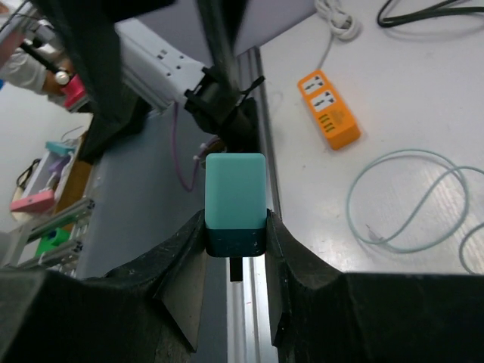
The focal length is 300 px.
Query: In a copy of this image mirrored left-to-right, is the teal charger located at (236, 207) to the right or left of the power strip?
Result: right
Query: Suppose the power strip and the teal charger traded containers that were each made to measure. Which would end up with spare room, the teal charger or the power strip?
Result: the teal charger
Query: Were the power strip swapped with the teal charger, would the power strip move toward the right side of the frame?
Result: no
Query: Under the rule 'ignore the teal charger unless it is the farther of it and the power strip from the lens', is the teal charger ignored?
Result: yes
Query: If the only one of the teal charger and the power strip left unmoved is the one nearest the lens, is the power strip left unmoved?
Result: no
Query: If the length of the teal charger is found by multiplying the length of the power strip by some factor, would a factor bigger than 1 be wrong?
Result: yes
